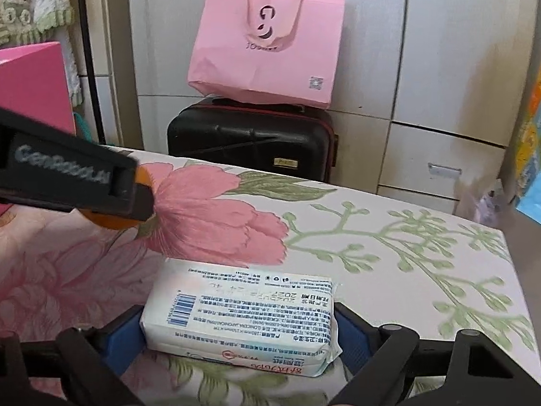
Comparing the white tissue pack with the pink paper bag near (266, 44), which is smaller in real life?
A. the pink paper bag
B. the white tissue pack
B. the white tissue pack
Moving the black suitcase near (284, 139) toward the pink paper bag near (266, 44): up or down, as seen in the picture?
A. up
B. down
A. up
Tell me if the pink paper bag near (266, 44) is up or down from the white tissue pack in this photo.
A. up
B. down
A. up
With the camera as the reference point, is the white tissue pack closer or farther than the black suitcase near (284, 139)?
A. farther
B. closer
B. closer
